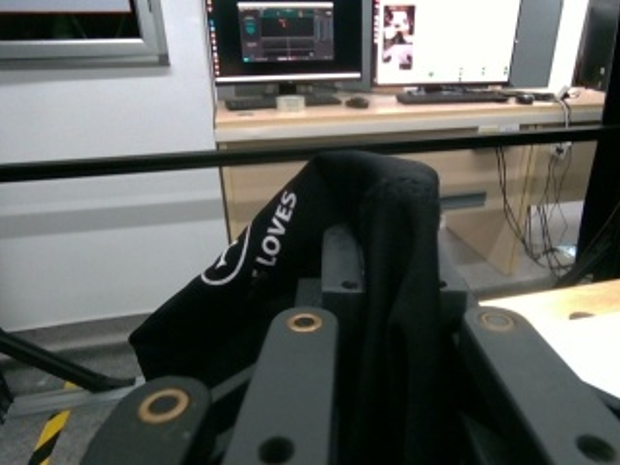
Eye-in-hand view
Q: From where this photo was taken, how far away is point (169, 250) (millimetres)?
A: approximately 1487mm
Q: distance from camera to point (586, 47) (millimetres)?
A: approximately 2486mm
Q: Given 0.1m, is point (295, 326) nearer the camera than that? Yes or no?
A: yes
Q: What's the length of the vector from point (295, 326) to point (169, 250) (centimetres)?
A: approximately 149.4cm
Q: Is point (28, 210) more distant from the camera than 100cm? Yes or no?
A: yes
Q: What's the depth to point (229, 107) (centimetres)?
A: approximately 152.1cm
